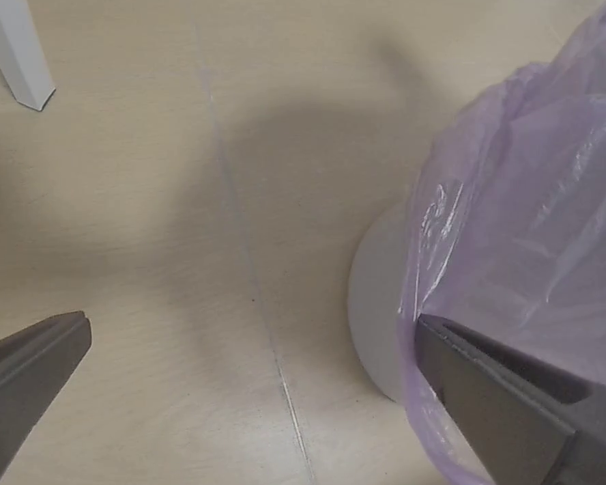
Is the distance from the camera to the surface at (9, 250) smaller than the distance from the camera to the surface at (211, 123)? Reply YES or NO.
YES
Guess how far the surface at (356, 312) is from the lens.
27.1 cm from the camera.
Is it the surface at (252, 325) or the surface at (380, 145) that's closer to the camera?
The surface at (252, 325) is the nearer one.
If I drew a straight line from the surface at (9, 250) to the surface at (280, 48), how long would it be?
My estimate is 30.5 cm.
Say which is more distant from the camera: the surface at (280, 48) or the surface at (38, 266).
The surface at (280, 48) is further.
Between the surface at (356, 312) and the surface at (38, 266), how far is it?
Roughly 22.9 cm.
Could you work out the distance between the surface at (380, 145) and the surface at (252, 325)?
It's about 20.8 cm.
